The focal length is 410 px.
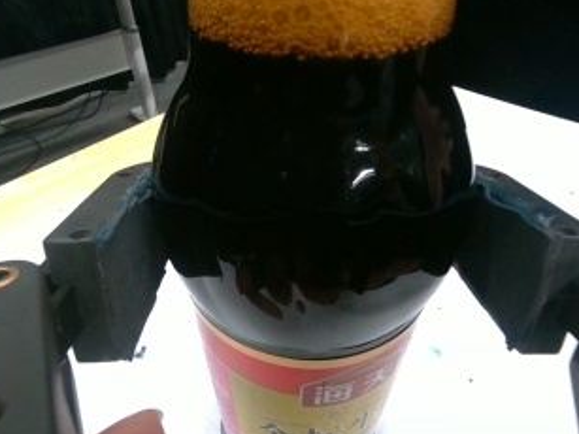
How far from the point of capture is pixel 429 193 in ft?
0.239

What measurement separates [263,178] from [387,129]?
0.022 metres

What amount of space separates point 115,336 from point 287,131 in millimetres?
51

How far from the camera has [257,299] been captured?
7.9cm

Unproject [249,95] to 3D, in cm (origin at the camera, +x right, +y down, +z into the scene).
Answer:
(-0.6, -1.9, 6.4)

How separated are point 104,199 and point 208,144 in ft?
0.103

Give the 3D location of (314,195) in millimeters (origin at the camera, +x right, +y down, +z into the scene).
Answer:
(4, -4, 67)

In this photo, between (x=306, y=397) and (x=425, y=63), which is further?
(x=306, y=397)

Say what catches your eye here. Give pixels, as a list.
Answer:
- dark glass (310, 180)

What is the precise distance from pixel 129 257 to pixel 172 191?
1.7cm

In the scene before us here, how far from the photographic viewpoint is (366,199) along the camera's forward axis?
2.66 inches

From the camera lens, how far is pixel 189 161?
2.92 inches

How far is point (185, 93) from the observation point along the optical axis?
0.075 meters

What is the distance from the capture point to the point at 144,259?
0.291 feet

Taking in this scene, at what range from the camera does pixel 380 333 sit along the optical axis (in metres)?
0.087

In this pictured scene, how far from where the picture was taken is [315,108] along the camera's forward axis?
0.206 feet

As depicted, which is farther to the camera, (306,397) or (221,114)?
(306,397)

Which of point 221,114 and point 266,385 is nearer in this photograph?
point 221,114
